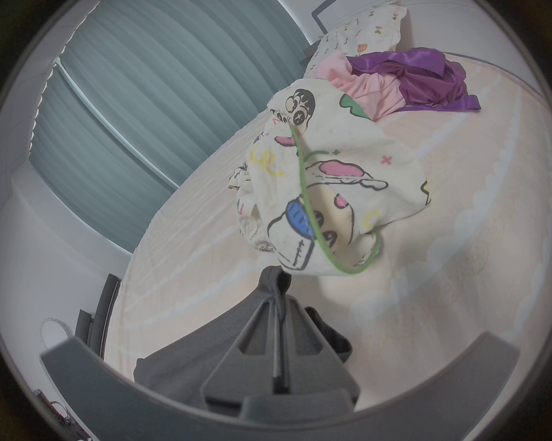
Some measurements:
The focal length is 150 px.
Of the two, point (247, 122) and point (249, 232), the farther is point (247, 122).
The camera is separated from point (262, 109) by 1092 mm.
Out of point (201, 261) and point (194, 158), the one further from the camera is point (194, 158).
